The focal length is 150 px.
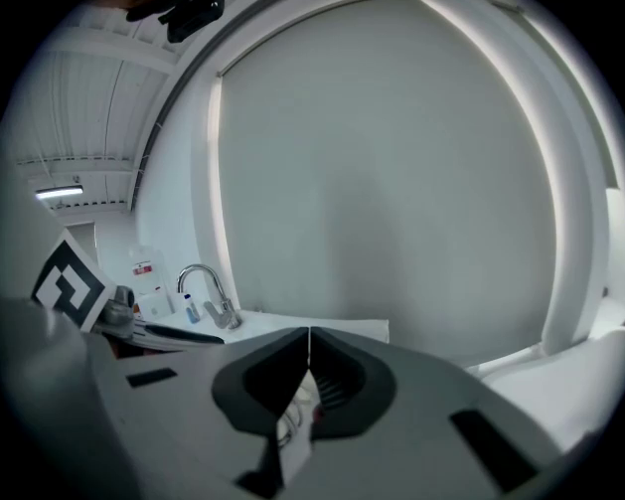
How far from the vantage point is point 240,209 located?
0.65 meters

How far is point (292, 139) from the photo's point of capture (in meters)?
0.50

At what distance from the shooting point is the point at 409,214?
398 millimetres

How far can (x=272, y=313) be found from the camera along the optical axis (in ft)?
2.17

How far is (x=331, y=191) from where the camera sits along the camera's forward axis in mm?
478

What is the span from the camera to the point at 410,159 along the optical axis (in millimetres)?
367

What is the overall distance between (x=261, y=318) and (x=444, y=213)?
0.66 m

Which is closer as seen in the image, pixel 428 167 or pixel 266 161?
pixel 428 167

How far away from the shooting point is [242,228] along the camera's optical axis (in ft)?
2.17

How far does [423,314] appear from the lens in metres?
0.41

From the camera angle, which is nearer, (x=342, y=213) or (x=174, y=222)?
(x=342, y=213)

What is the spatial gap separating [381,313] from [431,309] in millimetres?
174

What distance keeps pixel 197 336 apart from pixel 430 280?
573 mm

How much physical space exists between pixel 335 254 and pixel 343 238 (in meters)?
0.06

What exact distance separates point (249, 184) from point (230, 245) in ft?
1.06

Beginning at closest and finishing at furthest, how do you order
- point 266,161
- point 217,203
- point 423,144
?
point 423,144 < point 266,161 < point 217,203

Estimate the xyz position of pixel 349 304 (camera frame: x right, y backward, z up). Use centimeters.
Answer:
(13.1, -51.0, -19.5)

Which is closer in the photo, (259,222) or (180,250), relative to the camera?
(259,222)

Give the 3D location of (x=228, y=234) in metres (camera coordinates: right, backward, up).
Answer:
(-0.436, -0.711, 0.082)

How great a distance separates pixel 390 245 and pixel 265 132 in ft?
2.22

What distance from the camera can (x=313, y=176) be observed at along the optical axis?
0.49 metres

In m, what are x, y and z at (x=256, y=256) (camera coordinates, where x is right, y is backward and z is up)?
(-0.250, -0.649, -0.031)

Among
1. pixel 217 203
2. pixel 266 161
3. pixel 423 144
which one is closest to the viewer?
pixel 423 144
